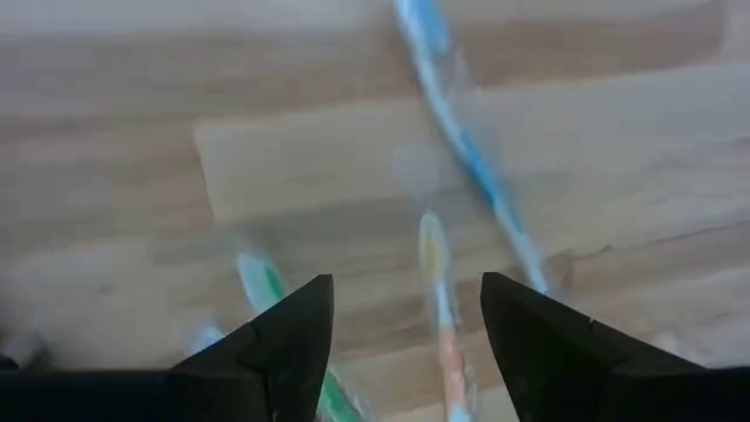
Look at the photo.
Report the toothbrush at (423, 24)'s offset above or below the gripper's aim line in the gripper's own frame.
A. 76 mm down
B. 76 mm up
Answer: B
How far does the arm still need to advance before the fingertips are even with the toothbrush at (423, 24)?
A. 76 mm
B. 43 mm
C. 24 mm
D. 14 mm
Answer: A
